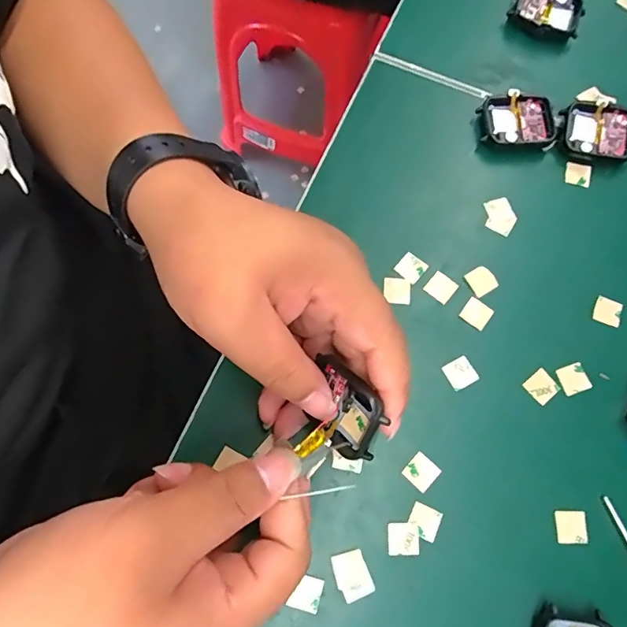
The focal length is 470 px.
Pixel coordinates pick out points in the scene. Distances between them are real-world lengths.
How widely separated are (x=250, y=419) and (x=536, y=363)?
0.168 m

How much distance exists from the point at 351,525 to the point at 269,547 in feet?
0.200

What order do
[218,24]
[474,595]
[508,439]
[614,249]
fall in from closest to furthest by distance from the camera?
[474,595], [508,439], [614,249], [218,24]

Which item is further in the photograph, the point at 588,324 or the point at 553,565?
the point at 588,324

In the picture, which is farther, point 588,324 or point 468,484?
point 588,324

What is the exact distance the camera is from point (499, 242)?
28.0cm

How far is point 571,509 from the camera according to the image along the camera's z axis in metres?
0.232

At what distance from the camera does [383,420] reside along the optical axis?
0.197m

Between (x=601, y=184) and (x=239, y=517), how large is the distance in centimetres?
28.9

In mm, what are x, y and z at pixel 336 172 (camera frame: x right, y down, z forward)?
(16, -91, 308)

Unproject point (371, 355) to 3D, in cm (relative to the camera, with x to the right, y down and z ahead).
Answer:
(2.5, 1.8, 19.6)

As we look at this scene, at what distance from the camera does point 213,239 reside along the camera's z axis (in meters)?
0.202

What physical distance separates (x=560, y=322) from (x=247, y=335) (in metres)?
0.183

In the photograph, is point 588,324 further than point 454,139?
No

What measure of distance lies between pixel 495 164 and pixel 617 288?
0.107m

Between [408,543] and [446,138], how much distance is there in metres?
0.243

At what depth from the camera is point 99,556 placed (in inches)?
6.07

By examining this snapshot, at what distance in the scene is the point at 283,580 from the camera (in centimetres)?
17.7

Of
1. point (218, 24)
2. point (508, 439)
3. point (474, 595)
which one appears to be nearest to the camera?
point (474, 595)

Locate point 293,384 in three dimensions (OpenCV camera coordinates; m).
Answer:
(-0.008, 0.031, 0.204)

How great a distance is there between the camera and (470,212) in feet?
0.944

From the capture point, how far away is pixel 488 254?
0.278m

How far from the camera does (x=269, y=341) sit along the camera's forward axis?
198 mm
